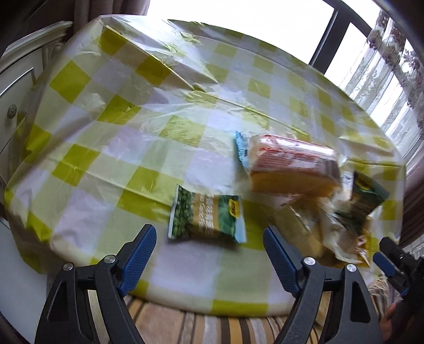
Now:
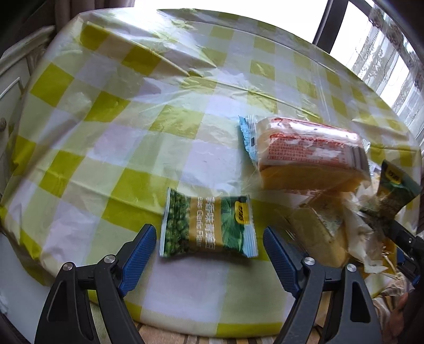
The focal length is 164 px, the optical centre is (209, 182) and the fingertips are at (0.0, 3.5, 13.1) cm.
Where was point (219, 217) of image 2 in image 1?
[216, 209]
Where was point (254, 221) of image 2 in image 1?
[244, 215]
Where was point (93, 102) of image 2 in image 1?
[107, 104]
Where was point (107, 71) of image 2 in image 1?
[122, 77]
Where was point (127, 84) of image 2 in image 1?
[138, 91]
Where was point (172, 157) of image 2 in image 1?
[178, 161]
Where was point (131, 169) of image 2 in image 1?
[144, 167]
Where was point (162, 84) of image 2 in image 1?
[169, 95]
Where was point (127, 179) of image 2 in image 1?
[140, 175]
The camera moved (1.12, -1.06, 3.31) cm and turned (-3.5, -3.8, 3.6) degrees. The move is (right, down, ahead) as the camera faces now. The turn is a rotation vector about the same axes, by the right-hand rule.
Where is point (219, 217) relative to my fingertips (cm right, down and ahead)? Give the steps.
In image 1: (216, 209)
Lens distortion: small
Without the rotation = (216, 209) rotated by (3.5, 3.8, -3.6) degrees = (228, 198)
Shift in y = 198 - 217 = -19 px
Pixels from centre = 198 - 182 = 16 px
Depth = (focal length × move down - pixels from centre × move ahead) / shift = (164 × (-1.06) - 16 × 3.31) / (-19) = (-173.84 - 52.96) / (-19) = -226.8 / (-19) = 11.9 cm
Right of the camera = (x - centre x) × depth / focal length = (219 - 209) × 11.9 / 164 = 0.7 cm
Down from the camera = (y - centre y) × depth / focal length = (217 - 182) × 11.9 / 164 = 2.5 cm
From the fingertips = (right, down, depth) - fingertips = (0.7, 2.5, 11.9) - (0.0, 3.5, 13.1) = (0.7, -1.0, -1.2) cm
Between the fingers? maybe
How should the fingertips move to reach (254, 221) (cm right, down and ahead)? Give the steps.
In image 1: (244, 215)
Lens distortion: small
Without the rotation = (244, 215) rotated by (3.5, 3.8, -3.6) degrees = (257, 203)
Shift in y = 203 - 221 = -18 px
Pixels from centre = 203 - 182 = 21 px
Depth = (focal length × move down - pixels from centre × move ahead) / shift = (164 × (-1.06) - 21 × 3.31) / (-18) = (-173.84 - 69.51) / (-18) = -243.35 / (-18) = 13.5 cm
Right of the camera ≈ 3.9 cm
Down from the camera ≈ 3.4 cm
From the fingertips = (right, down, depth) - fingertips = (3.9, 3.4, 13.5) - (0.0, 3.5, 13.1) = (3.9, -0.1, 0.4) cm
Between the fingers? maybe
